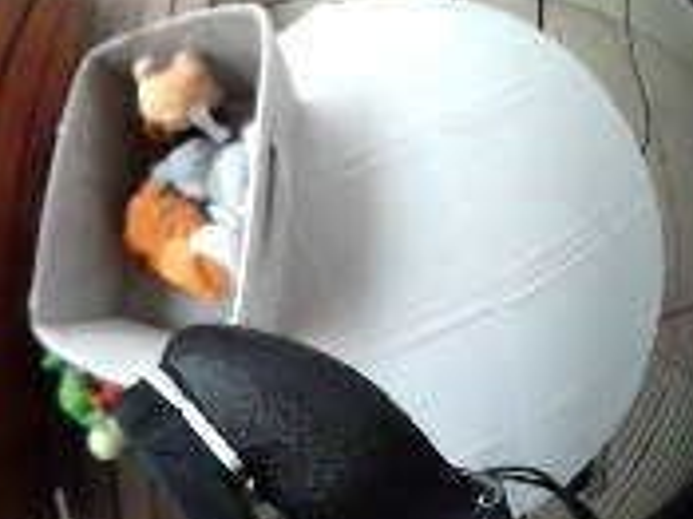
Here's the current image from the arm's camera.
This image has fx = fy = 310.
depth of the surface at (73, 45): 0.676 m
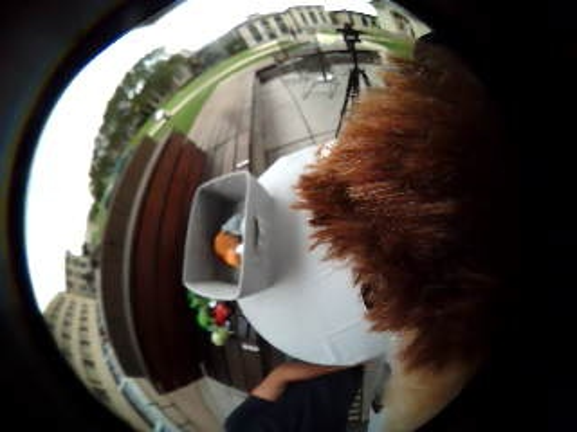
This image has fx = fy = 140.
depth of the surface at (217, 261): 0.531 m
